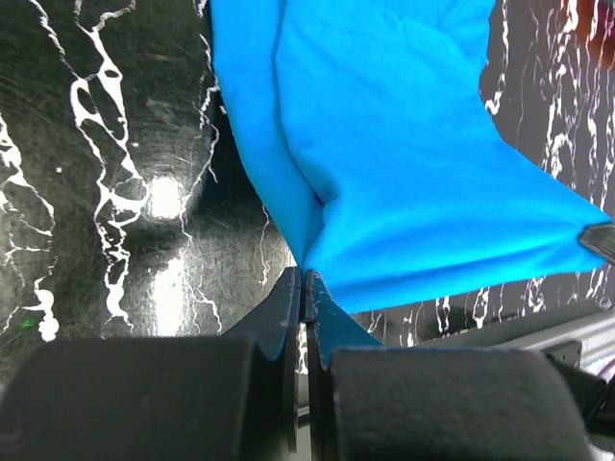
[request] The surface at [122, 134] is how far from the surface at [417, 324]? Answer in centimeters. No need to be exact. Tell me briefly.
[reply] Just about 28 cm.
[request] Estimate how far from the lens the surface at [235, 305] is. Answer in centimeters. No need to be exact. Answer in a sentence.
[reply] I'd say 25 cm.
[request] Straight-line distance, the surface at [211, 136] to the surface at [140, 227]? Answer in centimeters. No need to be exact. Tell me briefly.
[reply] About 7 cm.
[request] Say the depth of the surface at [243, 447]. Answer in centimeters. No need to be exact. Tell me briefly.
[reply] Around 3 cm.
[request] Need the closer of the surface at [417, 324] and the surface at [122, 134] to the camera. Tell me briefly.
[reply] The surface at [122, 134], I think.
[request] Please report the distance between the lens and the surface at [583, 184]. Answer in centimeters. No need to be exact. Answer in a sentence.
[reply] I'd say 48 cm.
